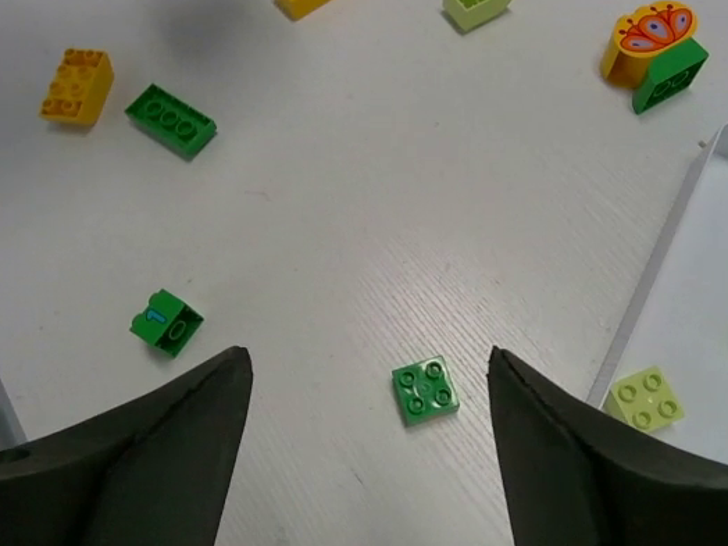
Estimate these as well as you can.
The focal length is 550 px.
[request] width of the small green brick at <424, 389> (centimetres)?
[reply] ~3.2 cm
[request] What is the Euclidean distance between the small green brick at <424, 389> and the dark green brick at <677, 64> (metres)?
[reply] ~0.279 m
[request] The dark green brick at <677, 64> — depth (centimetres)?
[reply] ~36.5 cm
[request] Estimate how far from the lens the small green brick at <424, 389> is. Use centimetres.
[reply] ~31.2 cm
